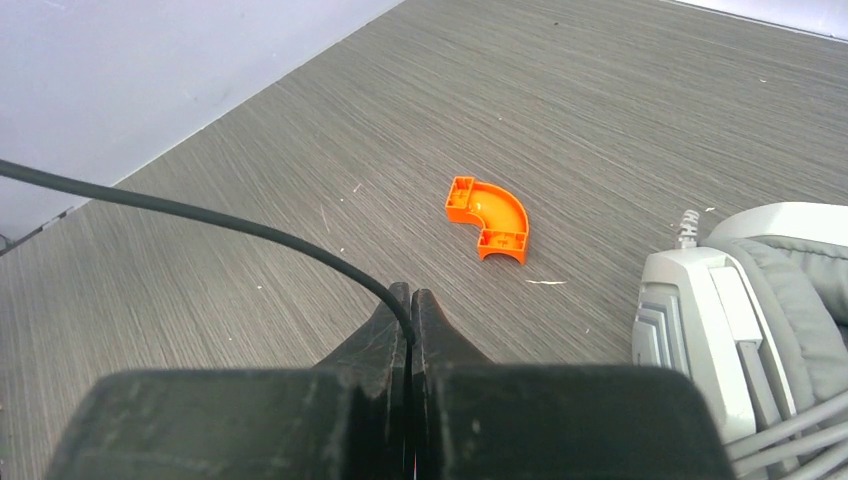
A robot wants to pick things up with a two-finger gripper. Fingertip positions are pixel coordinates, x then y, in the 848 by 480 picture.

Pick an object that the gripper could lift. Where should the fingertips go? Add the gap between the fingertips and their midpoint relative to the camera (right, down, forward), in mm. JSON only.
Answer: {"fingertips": [[436, 215], [545, 229]], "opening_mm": 84, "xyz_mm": [52, -17, 326]}

